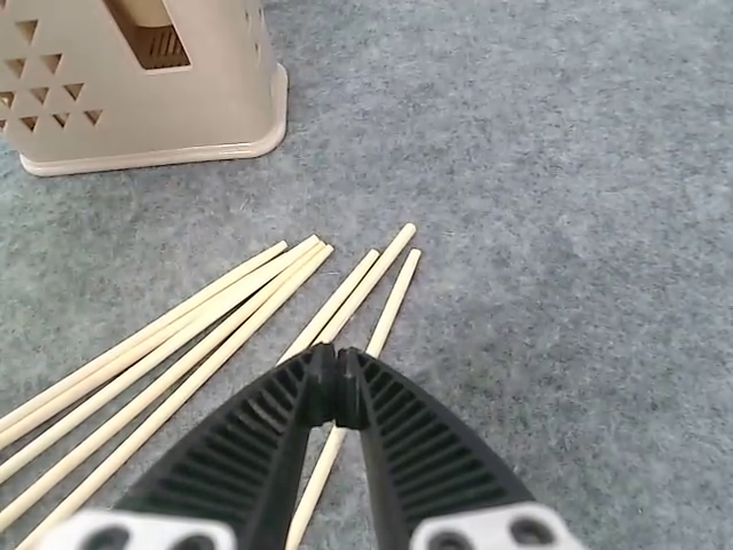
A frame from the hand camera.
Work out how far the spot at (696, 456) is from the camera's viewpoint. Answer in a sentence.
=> Seen from the camera, the spot at (696, 456) lies at a depth of 0.18 m.
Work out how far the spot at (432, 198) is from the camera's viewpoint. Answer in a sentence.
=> Seen from the camera, the spot at (432, 198) lies at a depth of 0.24 m.
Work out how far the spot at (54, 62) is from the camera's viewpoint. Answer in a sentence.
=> Seen from the camera, the spot at (54, 62) lies at a depth of 0.21 m.
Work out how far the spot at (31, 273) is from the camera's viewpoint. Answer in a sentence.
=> Seen from the camera, the spot at (31, 273) lies at a depth of 0.26 m.
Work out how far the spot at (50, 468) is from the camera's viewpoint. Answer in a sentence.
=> Seen from the camera, the spot at (50, 468) lies at a depth of 0.21 m.
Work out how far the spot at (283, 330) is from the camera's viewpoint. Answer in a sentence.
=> Seen from the camera, the spot at (283, 330) lies at a depth of 0.22 m.
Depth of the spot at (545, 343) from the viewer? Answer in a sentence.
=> The range from the camera to the spot at (545, 343) is 0.21 m.
